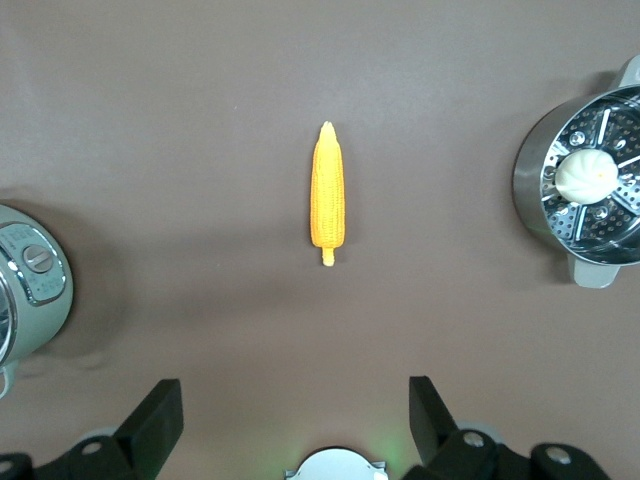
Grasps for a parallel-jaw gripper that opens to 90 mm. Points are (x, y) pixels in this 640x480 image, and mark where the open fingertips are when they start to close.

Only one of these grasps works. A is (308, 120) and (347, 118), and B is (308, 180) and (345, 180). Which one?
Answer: B

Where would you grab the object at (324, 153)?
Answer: [[304, 196], [350, 196]]

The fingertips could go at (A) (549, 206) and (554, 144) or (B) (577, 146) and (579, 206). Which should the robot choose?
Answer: B

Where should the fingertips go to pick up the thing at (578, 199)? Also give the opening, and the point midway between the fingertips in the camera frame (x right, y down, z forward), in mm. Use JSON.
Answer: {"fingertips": [[575, 207], [587, 145]], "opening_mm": 90, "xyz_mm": [379, -95, 561]}

